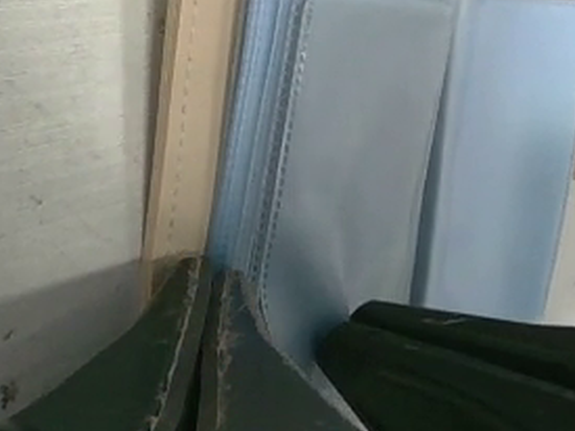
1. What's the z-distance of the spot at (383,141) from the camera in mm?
175 mm
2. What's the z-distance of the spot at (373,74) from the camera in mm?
167 mm
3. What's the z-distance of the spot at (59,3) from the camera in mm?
119 mm
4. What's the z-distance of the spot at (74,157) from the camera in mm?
128 mm
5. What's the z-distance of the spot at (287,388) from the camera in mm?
91 mm
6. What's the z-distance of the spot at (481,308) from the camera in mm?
225 mm
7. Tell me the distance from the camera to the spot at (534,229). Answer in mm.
234 mm
